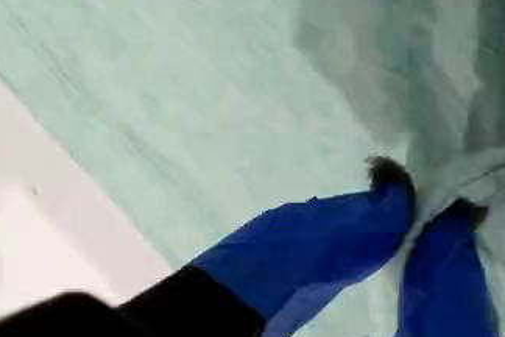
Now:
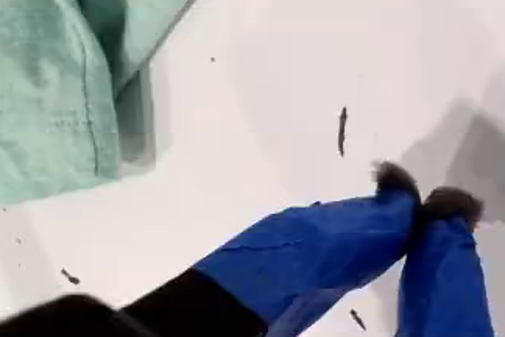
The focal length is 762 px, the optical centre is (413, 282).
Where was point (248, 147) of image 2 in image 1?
out of view
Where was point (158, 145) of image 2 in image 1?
out of view
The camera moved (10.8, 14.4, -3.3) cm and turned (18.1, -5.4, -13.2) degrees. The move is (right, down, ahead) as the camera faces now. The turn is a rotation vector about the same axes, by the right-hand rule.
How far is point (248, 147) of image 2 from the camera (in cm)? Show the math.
In image 1: out of view, so can't triangulate
Estimated depth ≈ 19.7 cm
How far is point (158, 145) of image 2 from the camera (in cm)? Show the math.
In image 1: out of view, so can't triangulate
Estimated depth ≈ 22.0 cm
